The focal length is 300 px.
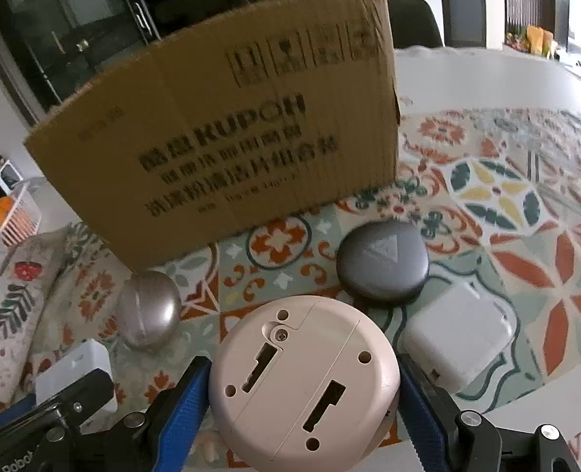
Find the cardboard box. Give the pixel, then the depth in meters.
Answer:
[238,141], 0.170 meters

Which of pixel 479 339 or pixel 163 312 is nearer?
pixel 479 339

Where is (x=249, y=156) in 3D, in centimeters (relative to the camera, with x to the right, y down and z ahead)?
(-2.5, -5.0, 18.0)

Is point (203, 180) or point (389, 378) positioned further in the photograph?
point (203, 180)

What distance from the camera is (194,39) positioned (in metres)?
0.12

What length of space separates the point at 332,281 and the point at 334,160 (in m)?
0.08

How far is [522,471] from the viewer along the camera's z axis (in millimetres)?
42

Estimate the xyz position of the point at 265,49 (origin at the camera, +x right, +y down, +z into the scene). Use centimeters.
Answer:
(-1.4, -9.8, 13.3)

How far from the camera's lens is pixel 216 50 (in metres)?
0.13

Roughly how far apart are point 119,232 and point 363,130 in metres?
0.18

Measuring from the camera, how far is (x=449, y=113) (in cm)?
29.0

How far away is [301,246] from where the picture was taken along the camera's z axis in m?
0.21

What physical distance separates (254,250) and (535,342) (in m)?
0.20

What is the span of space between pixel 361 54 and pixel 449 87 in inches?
11.35

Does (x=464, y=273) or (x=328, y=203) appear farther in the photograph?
(x=328, y=203)

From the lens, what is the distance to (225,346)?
0.10 metres

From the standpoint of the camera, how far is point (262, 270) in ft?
0.67

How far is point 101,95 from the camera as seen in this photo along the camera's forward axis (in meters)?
0.12
